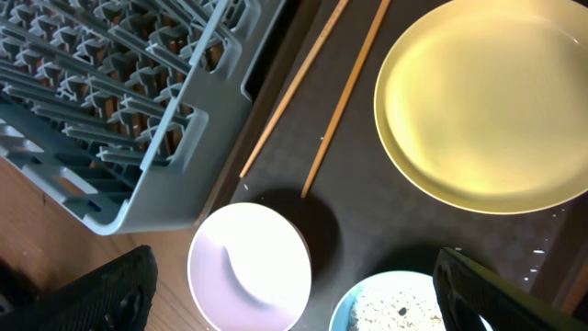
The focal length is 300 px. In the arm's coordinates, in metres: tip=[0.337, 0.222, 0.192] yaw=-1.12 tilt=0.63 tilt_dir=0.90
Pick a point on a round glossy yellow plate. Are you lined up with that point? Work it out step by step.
Round glossy yellow plate: at (486, 101)
Where the gripper would land if it went straight down: (354, 227)
Offset right in the image ≈ 0.115 m
Offset up in the image ≈ 0.110 m
Image right, in the arm's axes = (cos(yaw), sin(yaw)) = (cos(-1.12), sin(-1.12)) = (0.436, -0.900)
Image up, in the arm's axes = (-sin(yaw), cos(yaw)) = (0.900, 0.436)
Move = offset right · image right + offset up · image up = 0.115 · (0.436, -0.900) + 0.110 · (0.900, 0.436) = (0.149, -0.056) m
New position = tip + move = (0.337, 0.222) + (0.149, -0.056) = (0.486, 0.166) m
Distance to move = √(0.149² + (-0.056)²) = 0.159 m
Lined up (within 0.02 m)? 0.159 ≥ 0.02, so no
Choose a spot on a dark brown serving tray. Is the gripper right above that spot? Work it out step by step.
Dark brown serving tray: at (368, 211)
Where the gripper would land if it went straight down: (354, 227)
Offset right in the image ≈ 0.013 m
Offset up in the image ≈ 0.015 m
Image right, in the arm's axes = (cos(yaw), sin(yaw)) = (cos(-1.12), sin(-1.12)) = (0.436, -0.900)
Image up, in the arm's axes = (-sin(yaw), cos(yaw)) = (0.900, 0.436)
Move = offset right · image right + offset up · image up = 0.013 · (0.436, -0.900) + 0.015 · (0.900, 0.436) = (0.019, -0.005) m
New position = tip + move = (0.337, 0.222) + (0.019, -0.005) = (0.356, 0.217) m
Distance to move = √(0.019² + (-0.005)²) = 0.01965 m
Lined up (within 0.02 m)? 0.01965 < 0.02, so yes
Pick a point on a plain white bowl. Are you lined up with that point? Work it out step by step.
Plain white bowl: at (248, 267)
Where the gripper would land if it went straight down: (354, 227)
Offset right in the image ≈ -0.108 m
Offset up in the image ≈ -0.042 m
Image right, in the arm's axes = (cos(yaw), sin(yaw)) = (cos(-1.12), sin(-1.12)) = (0.436, -0.900)
Image up, in the arm's axes = (-sin(yaw), cos(yaw)) = (0.900, 0.436)
Move = offset right · image right + offset up · image up = -0.108 · (0.436, -0.900) + (-0.042) · (0.900, 0.436) = (-0.085, 0.079) m
New position = tip + move = (0.337, 0.222) + (-0.085, 0.079) = (0.252, 0.301) m
Distance to move = √((-0.085)² + 0.079²) = 0.116 m
Lined up (within 0.02 m)? 0.116 ≥ 0.02, so no
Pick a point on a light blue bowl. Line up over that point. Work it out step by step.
Light blue bowl: at (395, 308)
Where the gripper would land if it went straight down: (354, 227)
Offset right in the image ≈ 0.034 m
Offset up in the image ≈ -0.068 m
Image right, in the arm's axes = (cos(yaw), sin(yaw)) = (cos(-1.12), sin(-1.12)) = (0.436, -0.900)
Image up, in the arm's axes = (-sin(yaw), cos(yaw)) = (0.900, 0.436)
Move = offset right · image right + offset up · image up = 0.034 · (0.436, -0.900) + (-0.068) · (0.900, 0.436) = (-0.046, -0.060) m
New position = tip + move = (0.337, 0.222) + (-0.046, -0.060) = (0.291, 0.162) m
Distance to move = √((-0.046)² + (-0.060)²) = 0.076 m
Lined up before the move (within 0.02 m)? 0.076 ≥ 0.02, so no
